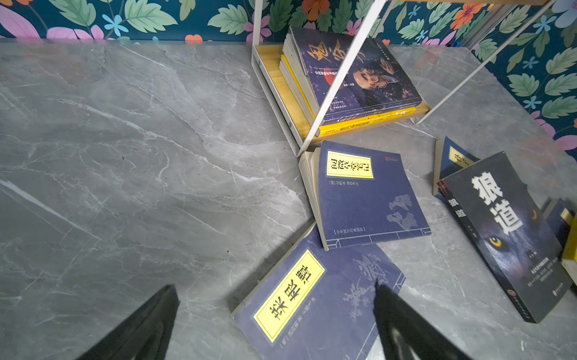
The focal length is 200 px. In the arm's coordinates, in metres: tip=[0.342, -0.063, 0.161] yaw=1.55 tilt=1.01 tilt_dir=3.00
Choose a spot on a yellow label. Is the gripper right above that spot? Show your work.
Yellow label: at (273, 315)
Where the gripper would land: (251, 304)
Error right in the picture ~ 0.024 m
Error up in the picture ~ -0.008 m
Picture right, in the arm's axes = (cos(yaw), sin(yaw)) = (cos(1.55), sin(1.55)) = (0.021, 1.000)
Picture up, in the arm's axes = (-sin(yaw), cos(yaw)) = (-1.000, 0.021)
Move = error right * picture right + error up * picture up = 0.024 * (0.021, 1.000) + (-0.008) * (-1.000, 0.021) = (0.009, 0.024) m
New position = tip + move = (0.342, -0.063) + (0.009, 0.024) = (0.351, -0.039) m
Distance to move = sqrt(0.009**2 + 0.024**2) = 0.026 m
Lined up (within 0.02 m)? 0.026 >= 0.02, so no
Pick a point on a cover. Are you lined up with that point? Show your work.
Cover: at (369, 205)
Where the gripper would land: (251, 304)
Error right in the picture ~ 0.161 m
Error up in the picture ~ 0.112 m
Picture right, in the arm's axes = (cos(yaw), sin(yaw)) = (cos(1.55), sin(1.55)) = (0.021, 1.000)
Picture up, in the arm's axes = (-sin(yaw), cos(yaw)) = (-1.000, 0.021)
Move = error right * picture right + error up * picture up = 0.161 * (0.021, 1.000) + 0.112 * (-1.000, 0.021) = (-0.109, 0.163) m
New position = tip + move = (0.342, -0.063) + (-0.109, 0.163) = (0.233, 0.100) m
Distance to move = sqrt((-0.109)**2 + 0.163**2) = 0.196 m
Lined up (within 0.02 m)? 0.196 >= 0.02, so no
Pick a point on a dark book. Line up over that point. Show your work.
Dark book: at (493, 208)
Where the gripper would land: (251, 304)
Error right in the picture ~ 0.385 m
Error up in the picture ~ 0.124 m
Picture right, in the arm's axes = (cos(yaw), sin(yaw)) = (cos(1.55), sin(1.55)) = (0.021, 1.000)
Picture up, in the arm's axes = (-sin(yaw), cos(yaw)) = (-1.000, 0.021)
Move = error right * picture right + error up * picture up = 0.385 * (0.021, 1.000) + 0.124 * (-1.000, 0.021) = (-0.116, 0.388) m
New position = tip + move = (0.342, -0.063) + (-0.116, 0.388) = (0.226, 0.325) m
Distance to move = sqrt((-0.116)**2 + 0.388**2) = 0.405 m
Lined up before moving (within 0.02 m)? 0.405 >= 0.02, so no
